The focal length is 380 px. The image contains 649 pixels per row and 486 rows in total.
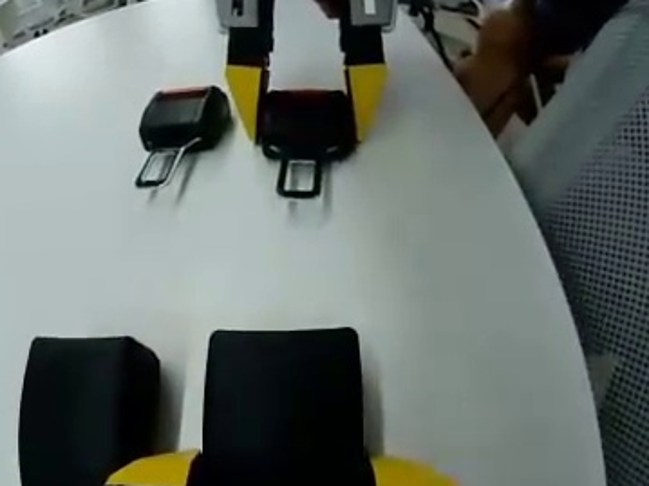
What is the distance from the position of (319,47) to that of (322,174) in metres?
0.18

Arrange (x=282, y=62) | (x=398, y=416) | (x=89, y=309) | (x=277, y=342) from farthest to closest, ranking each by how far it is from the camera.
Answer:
(x=282, y=62) → (x=89, y=309) → (x=398, y=416) → (x=277, y=342)

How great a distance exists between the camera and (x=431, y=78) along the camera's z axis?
284mm

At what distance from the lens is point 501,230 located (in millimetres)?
191

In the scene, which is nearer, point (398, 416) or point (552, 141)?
point (398, 416)

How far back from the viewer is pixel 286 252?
0.587 ft

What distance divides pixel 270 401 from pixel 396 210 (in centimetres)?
12.4

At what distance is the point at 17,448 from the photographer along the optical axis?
11.1 centimetres

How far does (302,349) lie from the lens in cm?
11.3

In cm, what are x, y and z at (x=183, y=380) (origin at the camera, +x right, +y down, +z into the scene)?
(-5.6, 5.6, 14.0)

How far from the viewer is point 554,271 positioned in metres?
0.18

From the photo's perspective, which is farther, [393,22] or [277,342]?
[393,22]

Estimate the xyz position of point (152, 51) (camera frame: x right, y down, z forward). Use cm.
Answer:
(-17.0, -20.3, 33.2)

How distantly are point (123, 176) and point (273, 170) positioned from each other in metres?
0.10

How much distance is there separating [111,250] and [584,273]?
264mm

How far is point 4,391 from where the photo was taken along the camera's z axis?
0.415ft

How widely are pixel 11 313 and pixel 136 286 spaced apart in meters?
0.08

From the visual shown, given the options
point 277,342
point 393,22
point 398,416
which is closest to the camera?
point 277,342

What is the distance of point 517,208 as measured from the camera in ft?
0.66

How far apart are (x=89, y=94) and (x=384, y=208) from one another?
283mm

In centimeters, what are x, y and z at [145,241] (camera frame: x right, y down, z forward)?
(-9.2, -0.2, 18.2)

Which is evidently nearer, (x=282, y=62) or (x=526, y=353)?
(x=526, y=353)

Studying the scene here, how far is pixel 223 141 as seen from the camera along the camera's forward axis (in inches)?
9.01
